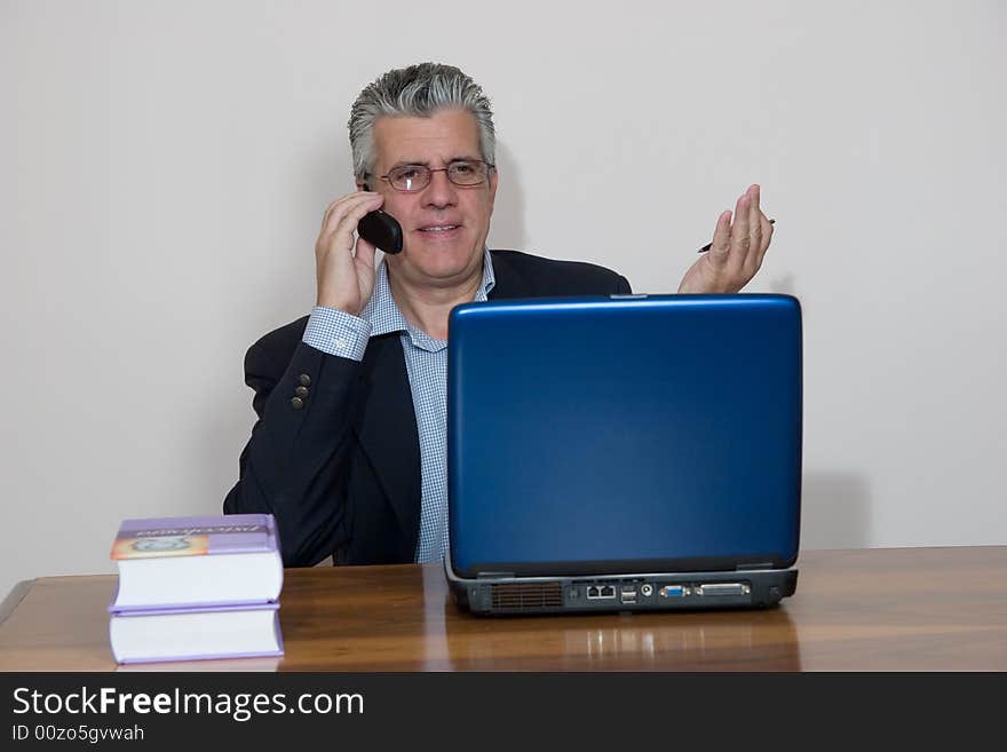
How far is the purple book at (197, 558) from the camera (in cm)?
140.6
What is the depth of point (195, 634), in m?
1.42
